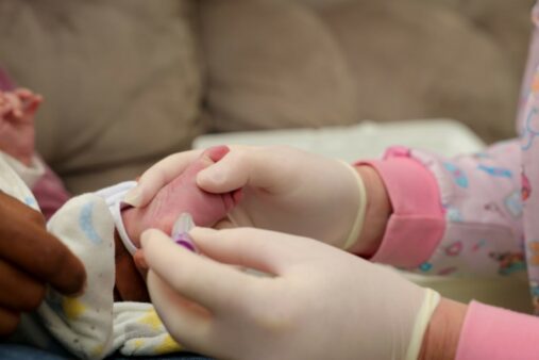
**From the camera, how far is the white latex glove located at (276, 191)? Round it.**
31 inches

